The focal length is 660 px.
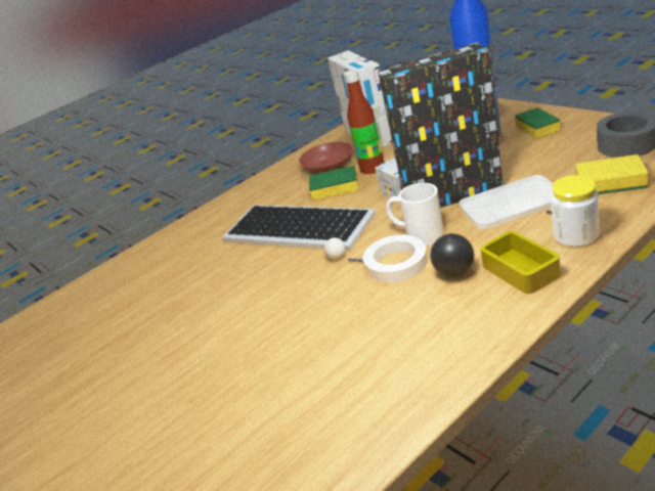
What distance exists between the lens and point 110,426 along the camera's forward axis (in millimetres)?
1000

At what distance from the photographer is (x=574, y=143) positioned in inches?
54.60

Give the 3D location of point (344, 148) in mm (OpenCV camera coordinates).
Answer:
(41, -235, 1595)

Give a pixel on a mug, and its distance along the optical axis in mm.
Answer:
(419, 213), 1165 mm

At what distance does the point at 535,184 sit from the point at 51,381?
3.151ft

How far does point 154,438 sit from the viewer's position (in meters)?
0.955

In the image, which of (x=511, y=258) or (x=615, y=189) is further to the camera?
(x=615, y=189)

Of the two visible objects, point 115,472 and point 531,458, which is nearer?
point 115,472

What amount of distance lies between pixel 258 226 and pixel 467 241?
0.483m

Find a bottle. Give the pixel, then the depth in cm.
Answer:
(362, 126), 143.2 cm

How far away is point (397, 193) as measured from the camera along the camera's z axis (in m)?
1.344

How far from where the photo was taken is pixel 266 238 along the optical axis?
4.374 feet

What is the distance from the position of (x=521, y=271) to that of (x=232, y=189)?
2.658 ft

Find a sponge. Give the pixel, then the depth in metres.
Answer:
(537, 123), 1.444 metres

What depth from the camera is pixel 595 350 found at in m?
1.740

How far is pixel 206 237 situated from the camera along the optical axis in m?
1.428

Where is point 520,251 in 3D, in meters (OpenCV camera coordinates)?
(0.325, 0.009, 1.107)

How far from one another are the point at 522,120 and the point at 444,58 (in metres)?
0.391

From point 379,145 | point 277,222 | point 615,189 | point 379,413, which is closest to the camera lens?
point 379,413

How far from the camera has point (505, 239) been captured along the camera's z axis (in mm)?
1107
